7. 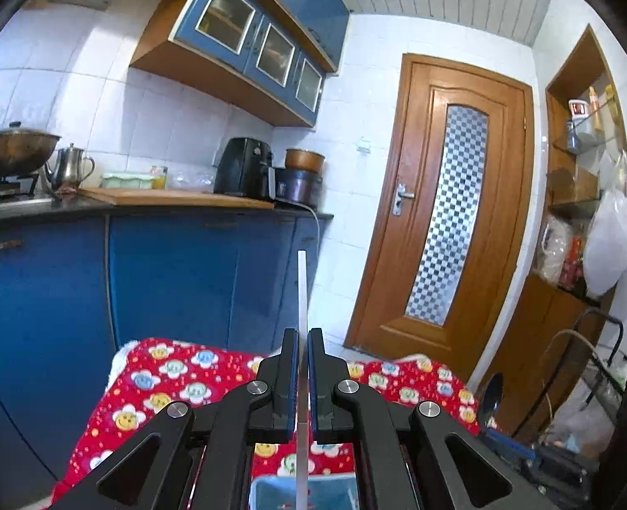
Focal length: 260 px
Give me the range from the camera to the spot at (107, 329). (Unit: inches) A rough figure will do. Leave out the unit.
17

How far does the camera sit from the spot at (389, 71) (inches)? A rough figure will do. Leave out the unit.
50

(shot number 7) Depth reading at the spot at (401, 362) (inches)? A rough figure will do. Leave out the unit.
18

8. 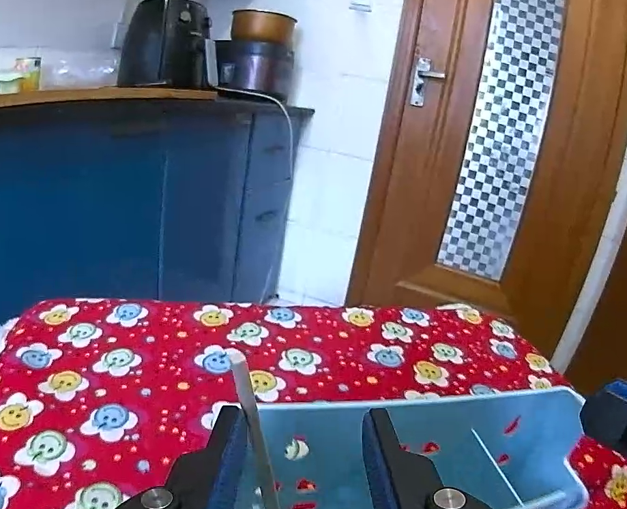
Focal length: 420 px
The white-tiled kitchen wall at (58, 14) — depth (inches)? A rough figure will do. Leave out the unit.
35

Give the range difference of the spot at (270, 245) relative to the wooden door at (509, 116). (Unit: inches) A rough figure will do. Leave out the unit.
10

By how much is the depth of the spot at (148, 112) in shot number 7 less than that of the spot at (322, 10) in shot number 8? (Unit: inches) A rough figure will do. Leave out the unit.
23

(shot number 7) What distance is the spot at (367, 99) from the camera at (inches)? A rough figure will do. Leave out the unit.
53

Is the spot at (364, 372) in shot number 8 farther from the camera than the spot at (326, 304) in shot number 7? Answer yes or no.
no

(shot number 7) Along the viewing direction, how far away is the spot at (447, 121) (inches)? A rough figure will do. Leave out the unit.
47

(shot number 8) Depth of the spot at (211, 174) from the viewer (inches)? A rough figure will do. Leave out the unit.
41

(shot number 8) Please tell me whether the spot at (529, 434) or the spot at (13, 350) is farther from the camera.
spot at (13, 350)

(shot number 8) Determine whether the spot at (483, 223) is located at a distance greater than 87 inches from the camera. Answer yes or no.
no

